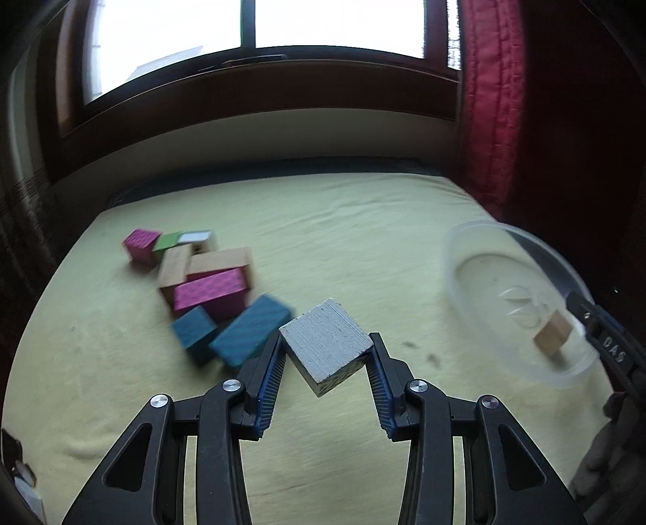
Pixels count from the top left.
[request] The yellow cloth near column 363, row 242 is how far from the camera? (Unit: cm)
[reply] 27.7 cm from the camera.
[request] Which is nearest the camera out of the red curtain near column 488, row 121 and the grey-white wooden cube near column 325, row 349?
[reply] It's the grey-white wooden cube.
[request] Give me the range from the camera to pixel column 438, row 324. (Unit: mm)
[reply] 194 mm or so.
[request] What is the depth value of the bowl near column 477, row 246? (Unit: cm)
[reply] It's roughly 26.9 cm from the lens.
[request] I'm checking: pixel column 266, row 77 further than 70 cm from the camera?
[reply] No
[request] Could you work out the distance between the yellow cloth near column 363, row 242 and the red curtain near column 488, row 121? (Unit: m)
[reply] My estimate is 0.380 m.
